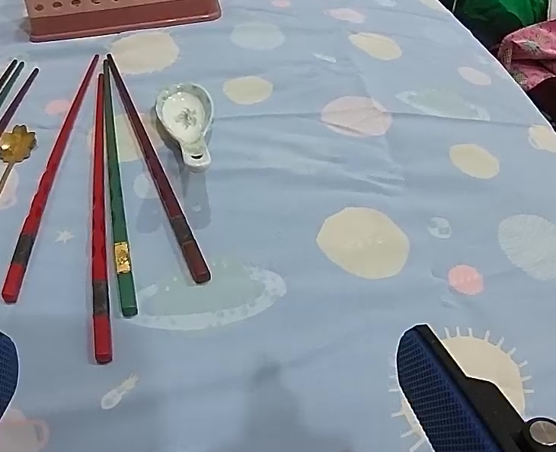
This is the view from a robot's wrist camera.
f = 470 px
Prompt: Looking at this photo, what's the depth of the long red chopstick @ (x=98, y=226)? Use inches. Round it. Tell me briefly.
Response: It's about 9 in away.

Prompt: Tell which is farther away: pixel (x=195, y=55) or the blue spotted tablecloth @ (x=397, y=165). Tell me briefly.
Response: Pixel (x=195, y=55) is the farther one.

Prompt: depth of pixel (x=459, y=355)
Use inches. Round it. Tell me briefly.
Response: Depth: 8 in.

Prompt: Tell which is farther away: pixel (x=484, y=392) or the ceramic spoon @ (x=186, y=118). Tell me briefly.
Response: That would be the ceramic spoon @ (x=186, y=118).

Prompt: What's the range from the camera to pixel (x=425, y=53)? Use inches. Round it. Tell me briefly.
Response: Its depth is about 15 in.

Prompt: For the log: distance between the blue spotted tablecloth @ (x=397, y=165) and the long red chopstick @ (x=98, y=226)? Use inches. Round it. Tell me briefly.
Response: I'd say 7 in.

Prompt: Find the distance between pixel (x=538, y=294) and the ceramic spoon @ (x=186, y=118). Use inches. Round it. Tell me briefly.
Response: Around 9 in, point to point.

